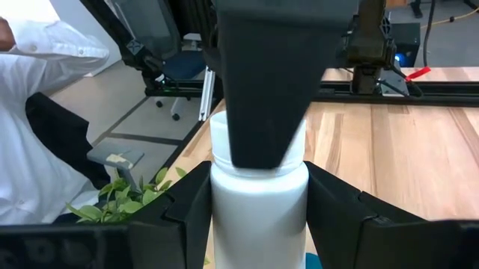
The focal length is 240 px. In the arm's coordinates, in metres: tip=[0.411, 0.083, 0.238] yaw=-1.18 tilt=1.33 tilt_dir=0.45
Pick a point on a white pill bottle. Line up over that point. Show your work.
White pill bottle: pixel (260, 196)
Going straight down, the gripper lands: below the picture
Gap right in the picture ≈ 0.000 m
Gap up in the picture ≈ -0.027 m (measured in the arm's xy plane; from this camera angle, the point appears above the landing spot)
Picture right, in the arm's axes = (cos(yaw), sin(yaw)) = (cos(-1.18), sin(-1.18)) = (0.381, -0.925)
Picture up, in the arm's axes = (-sin(yaw), cos(yaw)) = (0.925, 0.381)
Move = gap right × picture right + gap up × picture up = 0.000 × (0.381, -0.925) + (-0.027) × (0.925, 0.381) = (-0.025, -0.010) m
Target = tip + move = (0.411, 0.083) + (-0.025, -0.010) = (0.386, 0.073) m
Length of the move = √((-0.025)² + (-0.010)²) = 0.027 m
Lined up already (within 0.02 m)? 0.027 ≥ 0.02, so no
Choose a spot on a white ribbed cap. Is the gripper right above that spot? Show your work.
White ribbed cap: pixel (292, 161)
Going straight down, the gripper lands: below the picture
Gap right in the picture ≈ 0.012 m
Gap up in the picture ≈ -0.018 m (measured in the arm's xy plane; from this camera angle, the point appears above the landing spot)
Picture right, in the arm's axes = (cos(yaw), sin(yaw)) = (cos(-1.18), sin(-1.18)) = (0.381, -0.925)
Picture up, in the arm's axes = (-sin(yaw), cos(yaw)) = (0.925, 0.381)
Move = gap right × picture right + gap up × picture up = 0.012 × (0.381, -0.925) + (-0.018) × (0.925, 0.381) = (-0.012, -0.018) m
Target = tip + move = (0.411, 0.083) + (-0.012, -0.018) = (0.399, 0.065) m
Length of the move = √((-0.012)² + (-0.018)²) = 0.022 m
Lined up (within 0.02 m)? 0.022 ≥ 0.02, so no
